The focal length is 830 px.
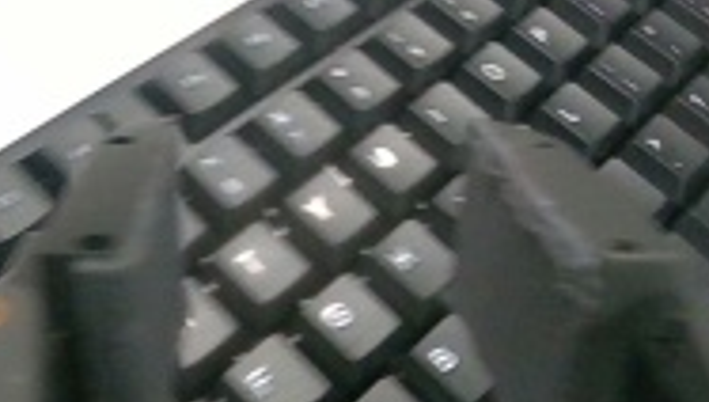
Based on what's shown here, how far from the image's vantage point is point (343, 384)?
0.147 metres

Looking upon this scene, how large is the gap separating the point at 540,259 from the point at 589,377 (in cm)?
1.4

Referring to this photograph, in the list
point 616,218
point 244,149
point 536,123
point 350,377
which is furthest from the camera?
point 536,123

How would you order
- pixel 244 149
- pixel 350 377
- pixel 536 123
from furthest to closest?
pixel 536 123 → pixel 244 149 → pixel 350 377

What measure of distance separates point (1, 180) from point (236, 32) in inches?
2.43

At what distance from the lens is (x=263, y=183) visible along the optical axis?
0.534 ft

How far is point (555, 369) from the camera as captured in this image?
0.089m

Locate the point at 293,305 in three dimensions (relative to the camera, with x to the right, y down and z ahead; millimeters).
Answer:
(-12, 20, 153)

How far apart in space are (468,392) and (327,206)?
1.75 inches

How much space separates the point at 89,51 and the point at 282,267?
88mm

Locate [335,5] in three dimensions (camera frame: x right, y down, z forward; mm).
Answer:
(-5, -45, 194)

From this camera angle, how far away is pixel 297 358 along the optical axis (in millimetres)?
144

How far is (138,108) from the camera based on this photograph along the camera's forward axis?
171mm

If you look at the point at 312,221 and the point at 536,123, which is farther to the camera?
the point at 536,123

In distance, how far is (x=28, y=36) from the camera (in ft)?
0.662

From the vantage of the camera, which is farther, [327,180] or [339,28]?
[339,28]

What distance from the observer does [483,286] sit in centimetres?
10.7

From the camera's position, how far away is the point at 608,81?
198 millimetres

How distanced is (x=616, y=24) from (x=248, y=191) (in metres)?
0.105

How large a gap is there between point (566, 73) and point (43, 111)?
0.123 metres

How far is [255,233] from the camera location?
6.14 inches

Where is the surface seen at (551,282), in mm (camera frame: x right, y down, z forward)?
(21, 9, 90)
